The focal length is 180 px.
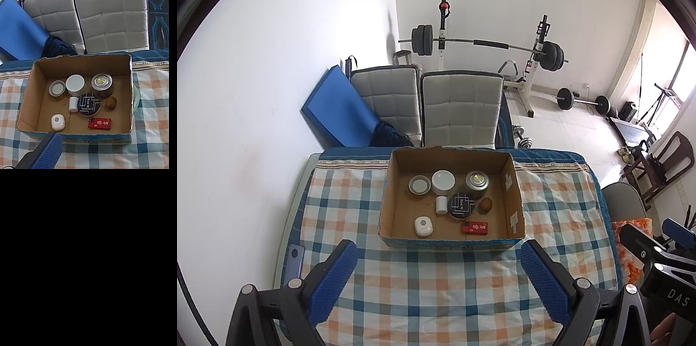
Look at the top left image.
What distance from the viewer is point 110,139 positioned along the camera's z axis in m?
0.437

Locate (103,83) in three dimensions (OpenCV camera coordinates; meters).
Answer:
(0.056, -0.002, 0.529)

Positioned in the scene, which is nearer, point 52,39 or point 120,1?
point 120,1

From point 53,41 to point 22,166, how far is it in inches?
42.57

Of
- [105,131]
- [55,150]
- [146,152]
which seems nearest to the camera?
[55,150]

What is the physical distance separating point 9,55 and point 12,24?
170mm

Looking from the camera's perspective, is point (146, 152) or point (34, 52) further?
point (34, 52)

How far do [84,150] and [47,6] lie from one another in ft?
2.839

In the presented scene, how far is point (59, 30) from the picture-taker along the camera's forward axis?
1.109m

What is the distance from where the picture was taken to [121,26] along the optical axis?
3.041 feet

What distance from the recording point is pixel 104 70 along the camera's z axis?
58.5 cm

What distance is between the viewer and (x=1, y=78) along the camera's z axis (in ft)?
2.429

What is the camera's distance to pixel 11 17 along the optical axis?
2.887ft

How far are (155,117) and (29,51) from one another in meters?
0.810

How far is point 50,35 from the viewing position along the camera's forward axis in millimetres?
1149

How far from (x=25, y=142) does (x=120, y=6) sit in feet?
2.502

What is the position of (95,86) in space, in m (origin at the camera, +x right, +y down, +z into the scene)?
(0.035, 0.006, 0.532)

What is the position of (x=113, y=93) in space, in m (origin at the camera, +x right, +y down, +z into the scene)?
(0.093, 0.029, 0.562)

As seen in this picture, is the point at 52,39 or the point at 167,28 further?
the point at 167,28

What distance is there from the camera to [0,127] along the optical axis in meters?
0.615

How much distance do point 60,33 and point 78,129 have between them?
0.776 metres

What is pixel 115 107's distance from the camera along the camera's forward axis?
0.535 m

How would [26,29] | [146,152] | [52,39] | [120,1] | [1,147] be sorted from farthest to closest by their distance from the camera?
[52,39] > [26,29] > [120,1] > [1,147] > [146,152]
